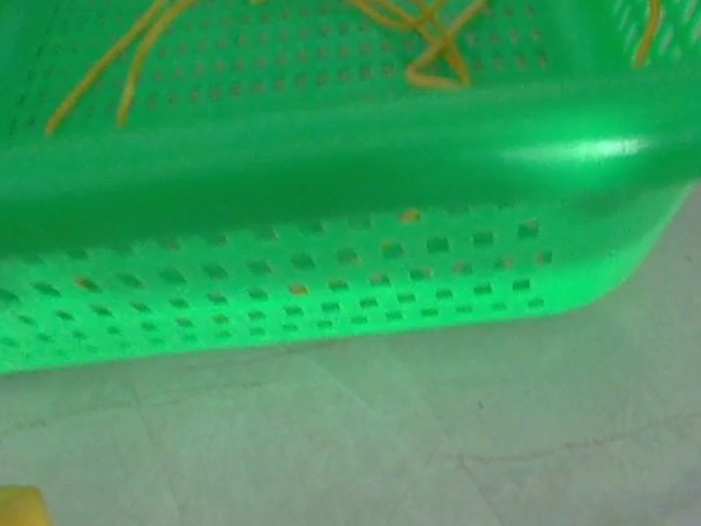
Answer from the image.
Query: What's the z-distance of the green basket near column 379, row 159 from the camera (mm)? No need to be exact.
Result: 75 millimetres
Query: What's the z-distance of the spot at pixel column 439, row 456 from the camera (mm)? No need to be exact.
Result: 155 millimetres
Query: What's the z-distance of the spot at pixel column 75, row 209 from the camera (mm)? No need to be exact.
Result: 80 millimetres
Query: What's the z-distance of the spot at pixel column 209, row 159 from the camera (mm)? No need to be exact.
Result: 78 millimetres
